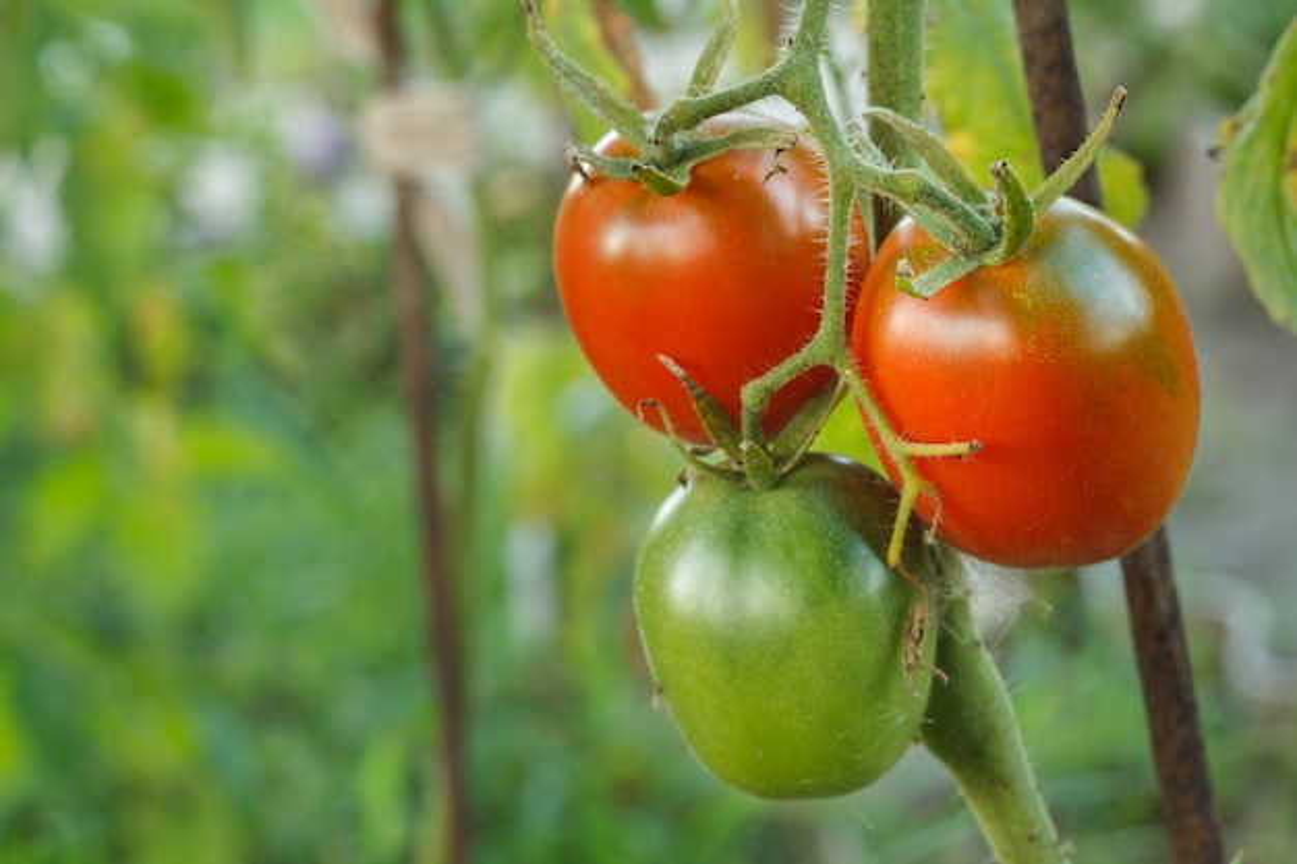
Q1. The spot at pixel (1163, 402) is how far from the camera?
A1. Approx. 39.8 cm

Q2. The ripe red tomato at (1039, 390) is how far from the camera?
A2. Approx. 39.3 cm

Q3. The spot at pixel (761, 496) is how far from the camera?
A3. Approx. 42.5 cm

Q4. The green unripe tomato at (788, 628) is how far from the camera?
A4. Approx. 41.6 cm

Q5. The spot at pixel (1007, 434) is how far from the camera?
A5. Approx. 39.6 cm

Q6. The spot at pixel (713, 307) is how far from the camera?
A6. Approx. 42.3 cm

